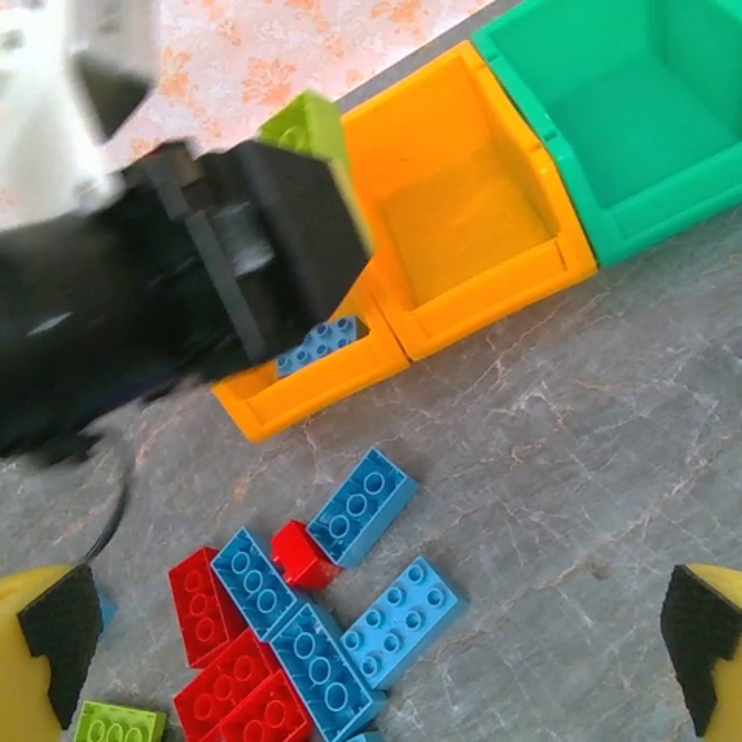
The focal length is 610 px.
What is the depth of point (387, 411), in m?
0.394
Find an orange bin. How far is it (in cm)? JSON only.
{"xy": [466, 204], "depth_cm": 43.7}
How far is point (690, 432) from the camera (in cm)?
30.6
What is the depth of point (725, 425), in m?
0.299
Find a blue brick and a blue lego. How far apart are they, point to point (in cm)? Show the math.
Blue brick: at (418, 609), depth ≈ 31.0 cm
Blue lego: at (342, 704), depth ≈ 30.9 cm
Gap in the image plane ≈ 6.2 cm
Depth gap = 31.0 - 30.9 = 0.1 cm
Distance = sqrt(gap in the image plane^2 + depth gap^2) = sqrt(6.2^2 + 0.1^2) = 6.2 cm
